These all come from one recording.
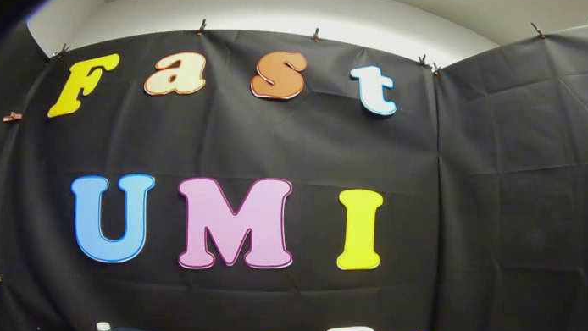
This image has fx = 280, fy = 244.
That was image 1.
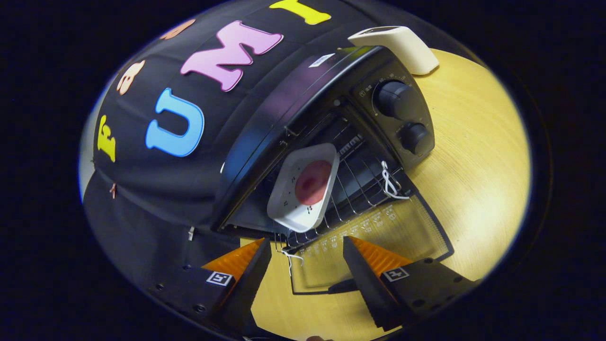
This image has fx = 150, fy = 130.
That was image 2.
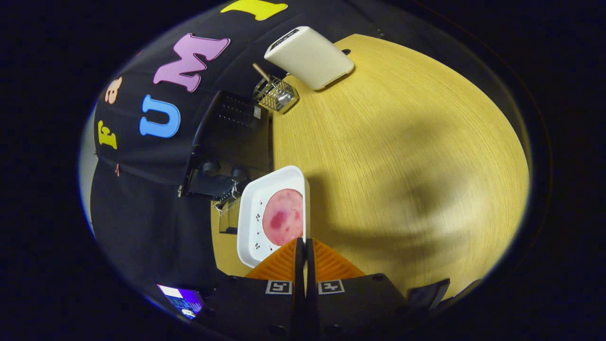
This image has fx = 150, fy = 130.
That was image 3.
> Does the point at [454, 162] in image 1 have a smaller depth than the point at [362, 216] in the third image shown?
No
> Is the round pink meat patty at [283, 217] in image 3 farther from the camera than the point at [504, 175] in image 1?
No
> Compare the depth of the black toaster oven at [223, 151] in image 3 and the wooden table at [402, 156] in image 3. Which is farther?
The black toaster oven
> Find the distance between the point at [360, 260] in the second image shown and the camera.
Approximately 9.4cm
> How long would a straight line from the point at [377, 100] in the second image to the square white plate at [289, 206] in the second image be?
Approximately 21.5cm
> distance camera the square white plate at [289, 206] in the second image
Approximately 25.1cm
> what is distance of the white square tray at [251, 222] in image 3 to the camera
Approximately 23.3cm
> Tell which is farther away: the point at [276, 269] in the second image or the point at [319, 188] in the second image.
The point at [276, 269] in the second image
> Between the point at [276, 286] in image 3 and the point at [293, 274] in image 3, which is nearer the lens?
The point at [276, 286] in image 3
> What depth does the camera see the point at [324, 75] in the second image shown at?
Approximately 9.4cm
